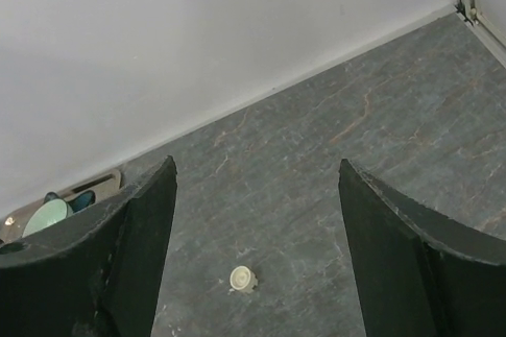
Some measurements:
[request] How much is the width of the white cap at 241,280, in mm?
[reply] 38 mm
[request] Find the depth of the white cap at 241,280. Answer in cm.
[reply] 57.1 cm
